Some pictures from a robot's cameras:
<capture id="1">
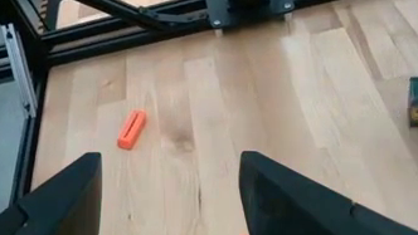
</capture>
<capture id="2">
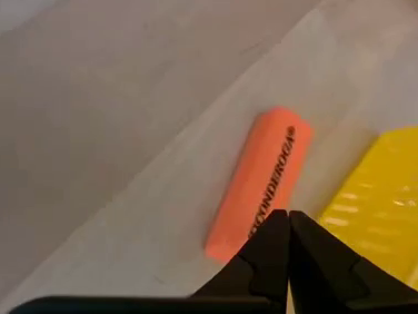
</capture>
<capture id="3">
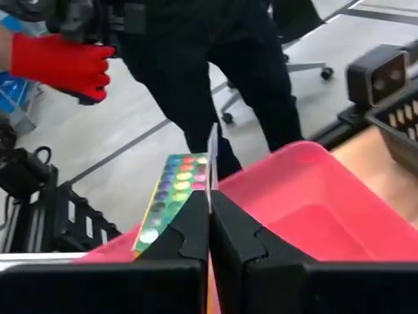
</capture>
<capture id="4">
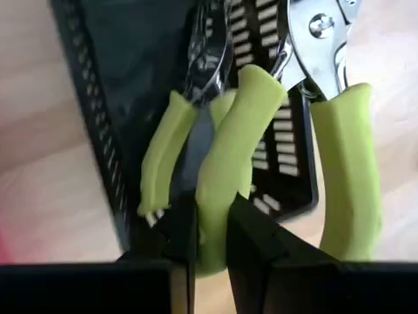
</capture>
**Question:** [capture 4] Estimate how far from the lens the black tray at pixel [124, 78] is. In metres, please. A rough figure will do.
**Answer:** It's about 0.17 m away.

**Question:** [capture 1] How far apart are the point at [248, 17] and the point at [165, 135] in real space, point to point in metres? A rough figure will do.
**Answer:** Approximately 0.23 m.

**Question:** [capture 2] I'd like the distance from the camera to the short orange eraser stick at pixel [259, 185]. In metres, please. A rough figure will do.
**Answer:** Approximately 0.13 m.

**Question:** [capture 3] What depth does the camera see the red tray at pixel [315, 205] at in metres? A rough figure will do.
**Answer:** Close to 0.27 m.

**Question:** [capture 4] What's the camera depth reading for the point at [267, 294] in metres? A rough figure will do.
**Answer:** Somewhere near 0.06 m.

